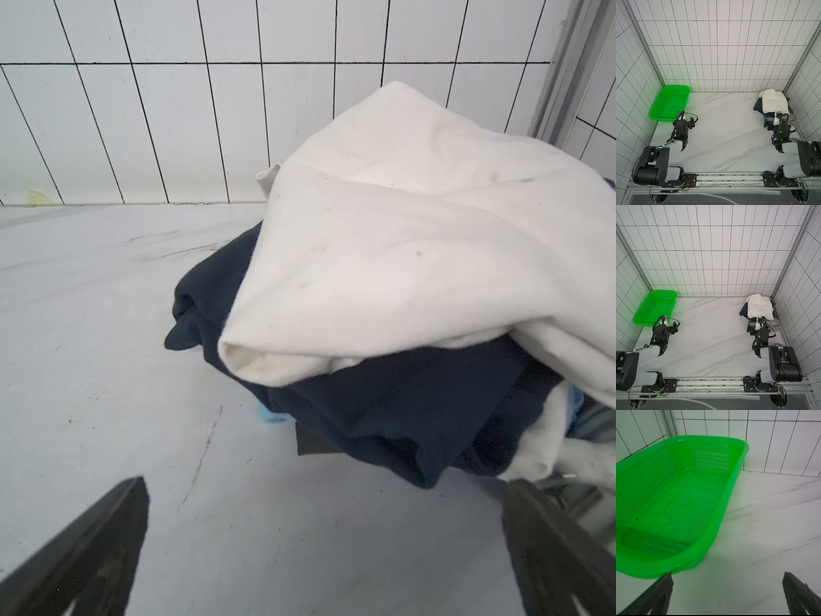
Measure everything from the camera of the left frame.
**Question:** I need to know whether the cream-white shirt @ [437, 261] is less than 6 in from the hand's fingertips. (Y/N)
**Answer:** Y

